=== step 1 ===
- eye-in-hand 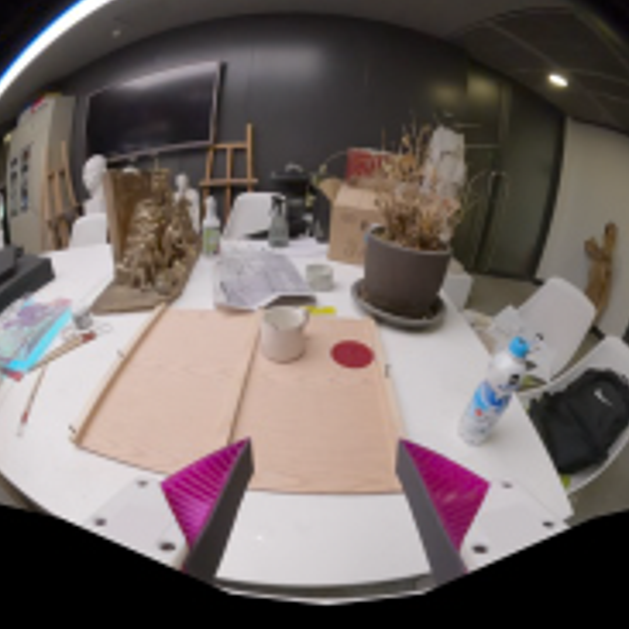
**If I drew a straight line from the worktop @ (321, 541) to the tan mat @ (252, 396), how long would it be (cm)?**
27.9

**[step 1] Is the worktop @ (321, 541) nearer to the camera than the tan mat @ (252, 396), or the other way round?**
worktop

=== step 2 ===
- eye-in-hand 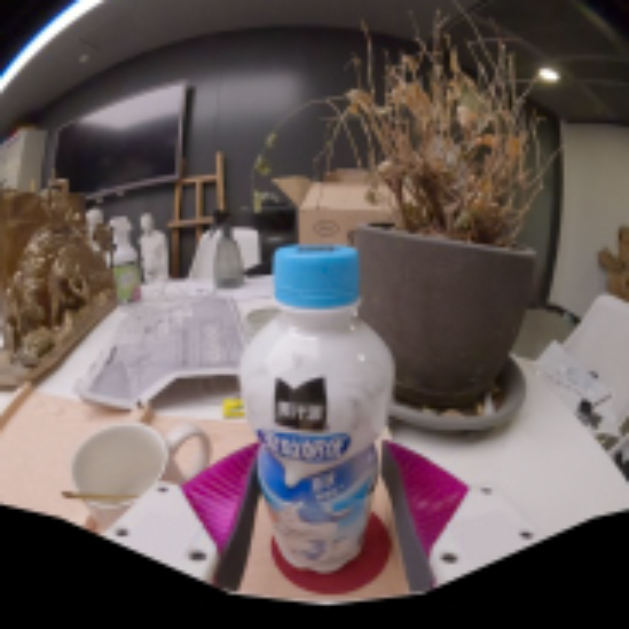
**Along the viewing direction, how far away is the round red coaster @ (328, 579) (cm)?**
14.5

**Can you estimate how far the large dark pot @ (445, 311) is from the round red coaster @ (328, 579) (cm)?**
24.6

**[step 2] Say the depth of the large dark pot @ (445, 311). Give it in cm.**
25.9

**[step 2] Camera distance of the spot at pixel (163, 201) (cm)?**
208.3

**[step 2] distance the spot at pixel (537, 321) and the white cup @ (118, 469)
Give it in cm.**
370.2

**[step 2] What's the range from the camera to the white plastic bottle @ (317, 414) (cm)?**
9.2

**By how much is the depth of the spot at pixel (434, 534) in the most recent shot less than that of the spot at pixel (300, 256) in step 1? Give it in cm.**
106.2

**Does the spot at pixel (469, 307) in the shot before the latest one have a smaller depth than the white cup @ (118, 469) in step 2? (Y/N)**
N.

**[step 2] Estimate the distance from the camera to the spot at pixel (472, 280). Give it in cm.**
23.9

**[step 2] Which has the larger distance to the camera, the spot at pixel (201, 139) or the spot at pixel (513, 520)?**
spot at pixel (201, 139)

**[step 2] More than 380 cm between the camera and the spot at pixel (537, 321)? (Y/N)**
N.

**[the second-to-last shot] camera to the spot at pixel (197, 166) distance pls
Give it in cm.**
234.3

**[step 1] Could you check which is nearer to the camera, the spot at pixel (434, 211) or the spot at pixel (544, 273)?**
spot at pixel (434, 211)

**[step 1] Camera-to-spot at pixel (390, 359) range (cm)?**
63.0

